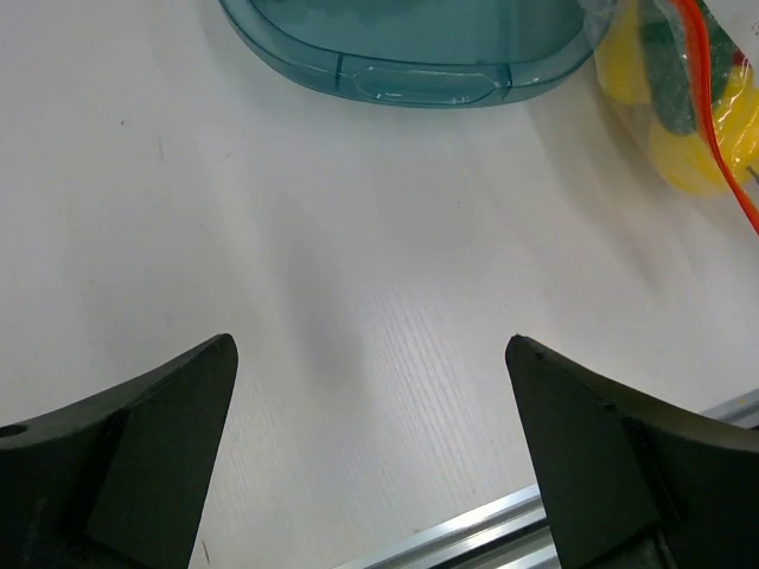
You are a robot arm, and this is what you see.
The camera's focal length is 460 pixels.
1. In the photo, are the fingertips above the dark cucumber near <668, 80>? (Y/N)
N
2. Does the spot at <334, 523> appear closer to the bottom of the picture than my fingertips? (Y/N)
Y
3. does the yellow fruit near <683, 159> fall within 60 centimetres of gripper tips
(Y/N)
Y
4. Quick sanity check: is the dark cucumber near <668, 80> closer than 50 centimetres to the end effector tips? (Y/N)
Y
